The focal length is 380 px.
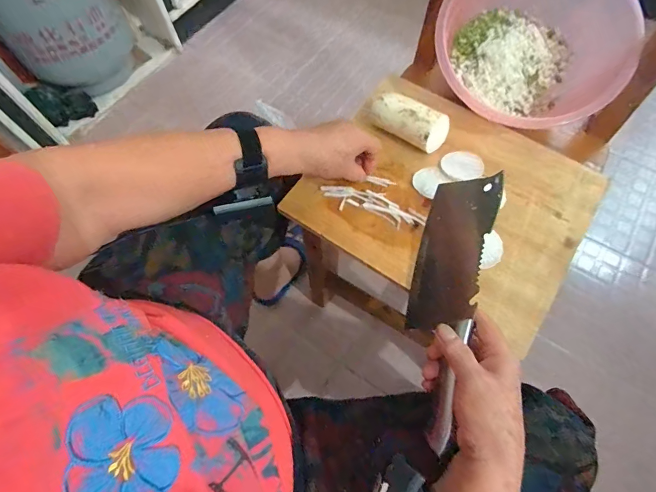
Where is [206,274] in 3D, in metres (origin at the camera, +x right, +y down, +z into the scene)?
(-0.154, 0.036, 0.486)

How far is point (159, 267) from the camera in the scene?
46.2cm

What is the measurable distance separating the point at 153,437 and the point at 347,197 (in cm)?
35.7

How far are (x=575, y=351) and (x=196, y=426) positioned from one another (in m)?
0.915

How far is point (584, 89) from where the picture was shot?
542mm

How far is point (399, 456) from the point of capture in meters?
0.336

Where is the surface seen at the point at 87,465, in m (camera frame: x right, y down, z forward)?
(-0.131, 0.120, 0.209)

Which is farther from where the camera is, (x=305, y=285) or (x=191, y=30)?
(x=191, y=30)

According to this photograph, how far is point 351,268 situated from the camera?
39.02 inches

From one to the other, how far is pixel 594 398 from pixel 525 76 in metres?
0.739

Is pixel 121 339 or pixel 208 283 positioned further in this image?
pixel 208 283

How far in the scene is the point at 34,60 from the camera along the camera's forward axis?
1.045 meters

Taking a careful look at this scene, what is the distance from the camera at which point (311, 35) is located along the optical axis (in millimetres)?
1388

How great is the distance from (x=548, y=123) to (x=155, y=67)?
1.246 m

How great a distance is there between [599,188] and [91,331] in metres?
0.602

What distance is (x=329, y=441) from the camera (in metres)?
0.393

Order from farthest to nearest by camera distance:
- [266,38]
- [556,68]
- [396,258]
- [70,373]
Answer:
[266,38], [556,68], [396,258], [70,373]

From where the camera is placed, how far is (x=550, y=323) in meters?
0.922

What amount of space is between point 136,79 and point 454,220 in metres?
1.212

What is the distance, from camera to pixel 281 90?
1.260m

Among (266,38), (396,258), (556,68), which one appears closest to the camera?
(396,258)

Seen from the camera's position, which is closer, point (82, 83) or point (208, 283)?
point (208, 283)

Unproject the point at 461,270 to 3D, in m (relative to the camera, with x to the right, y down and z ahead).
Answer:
(0.143, 0.027, 0.405)
